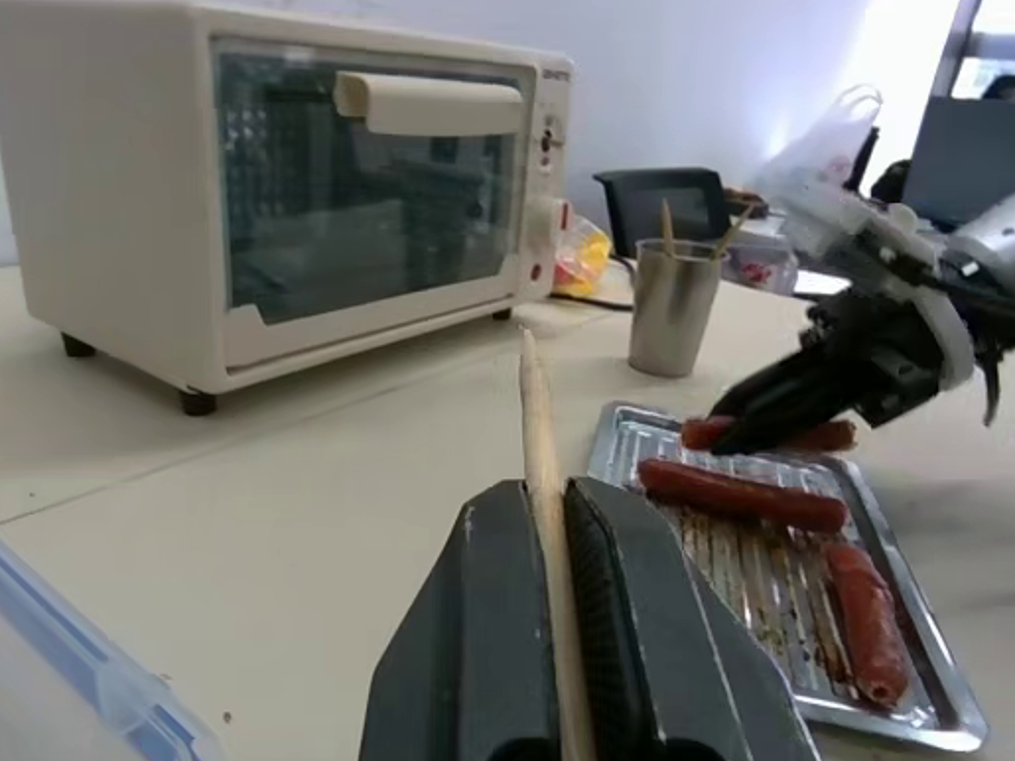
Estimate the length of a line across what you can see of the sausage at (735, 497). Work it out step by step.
Real size ≈ 9.3 cm
Edge pixels: (638, 475), (844, 522)
Size in pixels = √((844 − 638)² + (522 − 475)²) = 211 px
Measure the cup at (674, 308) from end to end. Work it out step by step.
Real size ≈ 10.0 cm
Edge pixels: (669, 375), (680, 241)
Size in pixels = √((680 − 669)² + (375 − 241)²) = 134 px
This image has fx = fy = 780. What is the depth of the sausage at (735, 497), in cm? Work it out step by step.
Depth = focal length × real size / size in pixels = 780 × 9.3 / 211 = 34.4 cm
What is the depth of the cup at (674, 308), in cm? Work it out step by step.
Depth = focal length × real size / size in pixels = 780 × 10.0 / 134 = 58.2 cm
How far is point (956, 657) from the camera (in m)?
0.280
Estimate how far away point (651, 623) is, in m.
0.067
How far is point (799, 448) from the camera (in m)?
0.389
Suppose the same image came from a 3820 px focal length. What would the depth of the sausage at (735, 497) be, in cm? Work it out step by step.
Depth = focal length × real size / size in pixels = 3820 × 9.3 / 211 = 168.4 cm
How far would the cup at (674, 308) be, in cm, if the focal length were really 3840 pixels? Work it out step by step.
Depth = focal length × real size / size in pixels = 3840 × 10.0 / 134 = 286.6 cm
